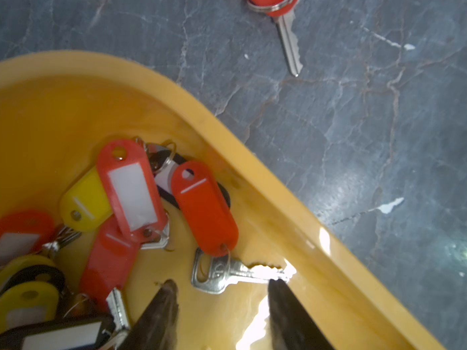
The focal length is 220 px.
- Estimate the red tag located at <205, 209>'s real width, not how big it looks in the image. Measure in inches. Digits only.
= 0.9
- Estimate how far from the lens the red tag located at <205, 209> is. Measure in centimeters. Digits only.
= 11.2
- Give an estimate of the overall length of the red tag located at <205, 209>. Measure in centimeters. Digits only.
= 4.8
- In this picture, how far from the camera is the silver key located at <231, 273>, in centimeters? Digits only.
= 11.9
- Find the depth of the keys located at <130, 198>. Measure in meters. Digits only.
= 0.104
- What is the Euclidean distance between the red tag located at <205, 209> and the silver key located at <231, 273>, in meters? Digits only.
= 0.037
